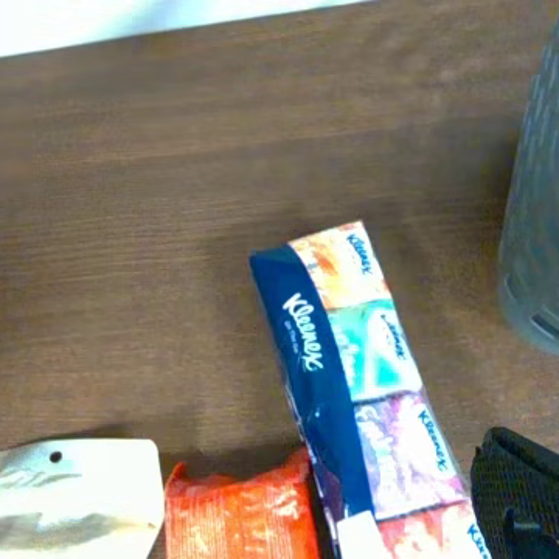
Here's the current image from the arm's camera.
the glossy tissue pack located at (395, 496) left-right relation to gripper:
Right
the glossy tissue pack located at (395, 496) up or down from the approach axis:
Down
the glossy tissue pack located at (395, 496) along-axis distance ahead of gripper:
10 centimeters
